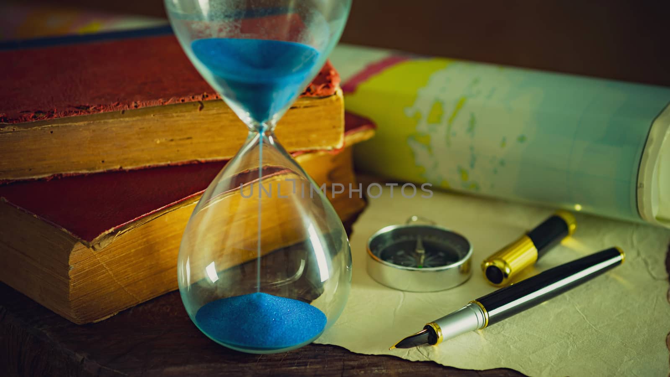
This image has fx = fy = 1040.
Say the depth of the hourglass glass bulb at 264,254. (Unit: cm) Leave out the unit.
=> 40.3
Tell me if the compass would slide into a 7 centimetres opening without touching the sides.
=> yes
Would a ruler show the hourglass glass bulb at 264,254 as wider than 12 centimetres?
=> no
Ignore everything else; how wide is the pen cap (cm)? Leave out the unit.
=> 1.3
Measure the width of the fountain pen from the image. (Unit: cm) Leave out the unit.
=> 1.1
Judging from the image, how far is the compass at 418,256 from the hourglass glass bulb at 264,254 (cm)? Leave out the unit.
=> 9.1
